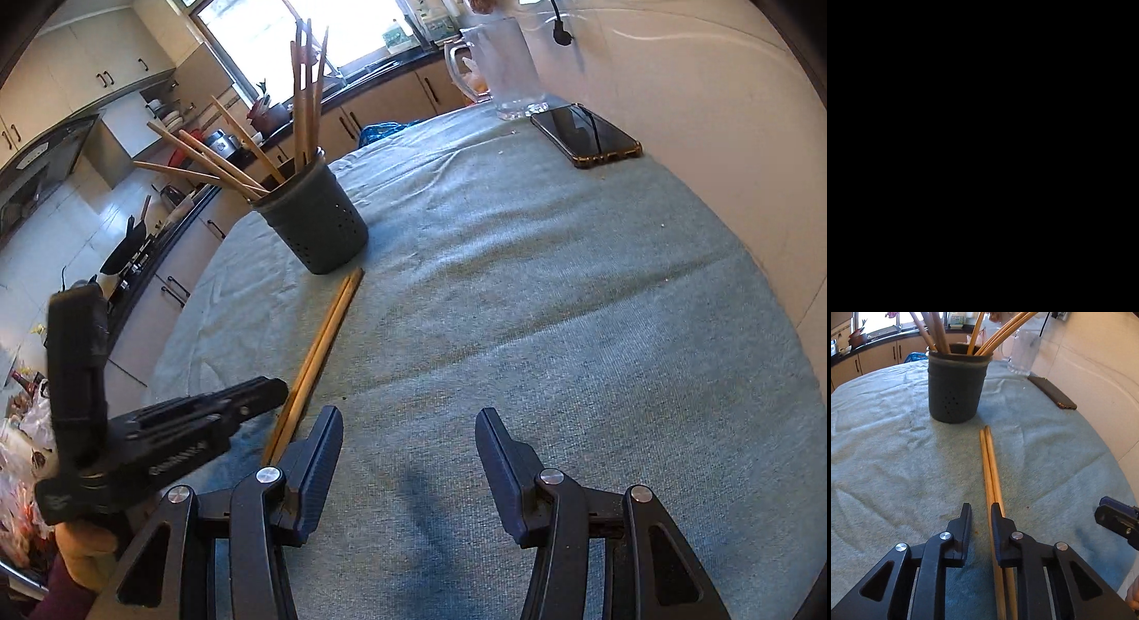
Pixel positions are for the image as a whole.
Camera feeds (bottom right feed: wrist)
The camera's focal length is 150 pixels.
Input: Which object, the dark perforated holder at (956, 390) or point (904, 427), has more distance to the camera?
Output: Point (904, 427).
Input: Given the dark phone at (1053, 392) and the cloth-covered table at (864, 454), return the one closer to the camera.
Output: The cloth-covered table.
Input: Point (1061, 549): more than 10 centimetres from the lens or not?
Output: No.
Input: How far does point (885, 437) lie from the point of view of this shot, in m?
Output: 0.160 metres.
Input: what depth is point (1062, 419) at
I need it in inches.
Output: 10.5 inches.
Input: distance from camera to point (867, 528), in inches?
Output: 3.8 inches.
